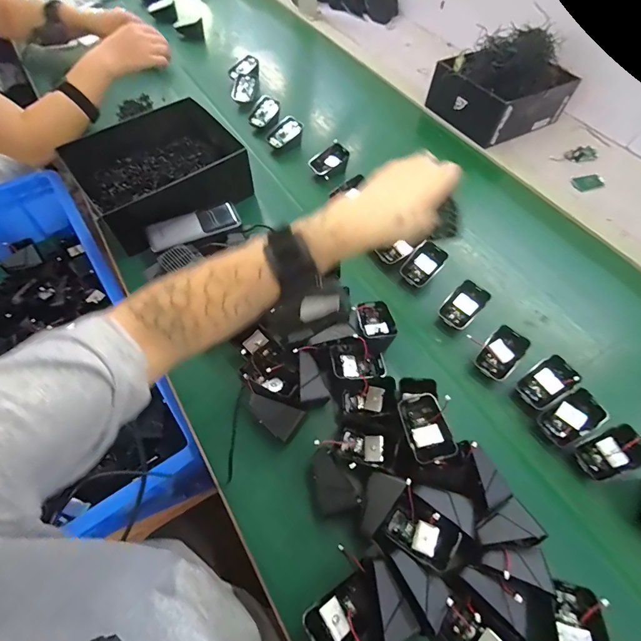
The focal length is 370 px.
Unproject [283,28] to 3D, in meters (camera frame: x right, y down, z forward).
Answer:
(-0.125, -0.984, 1.249)

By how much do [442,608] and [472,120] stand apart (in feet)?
2.660

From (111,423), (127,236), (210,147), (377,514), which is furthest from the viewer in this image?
(210,147)

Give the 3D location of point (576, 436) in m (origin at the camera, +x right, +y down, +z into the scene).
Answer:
(0.292, 0.132, 0.423)

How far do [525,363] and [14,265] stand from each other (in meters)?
0.883

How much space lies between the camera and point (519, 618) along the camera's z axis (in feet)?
1.037

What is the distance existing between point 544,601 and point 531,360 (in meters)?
0.247

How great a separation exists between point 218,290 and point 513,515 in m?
0.351

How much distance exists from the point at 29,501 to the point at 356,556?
0.288 metres

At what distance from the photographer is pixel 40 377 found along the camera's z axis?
219 millimetres

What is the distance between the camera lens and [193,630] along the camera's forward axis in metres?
0.342

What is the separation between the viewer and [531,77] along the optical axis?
2.281 feet

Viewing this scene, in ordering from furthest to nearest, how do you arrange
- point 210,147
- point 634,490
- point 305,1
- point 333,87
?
1. point 333,87
2. point 305,1
3. point 210,147
4. point 634,490

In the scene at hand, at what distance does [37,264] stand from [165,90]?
465 mm

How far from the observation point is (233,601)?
1.372 feet

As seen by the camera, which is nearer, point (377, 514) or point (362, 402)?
point (377, 514)

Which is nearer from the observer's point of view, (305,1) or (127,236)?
(127,236)

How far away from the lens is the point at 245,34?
4.228ft

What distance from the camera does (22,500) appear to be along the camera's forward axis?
0.200 meters

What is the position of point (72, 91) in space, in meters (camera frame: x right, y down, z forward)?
(-0.443, -0.408, 0.661)

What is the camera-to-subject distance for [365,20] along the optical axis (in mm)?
1083

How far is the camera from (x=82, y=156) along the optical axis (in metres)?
0.587
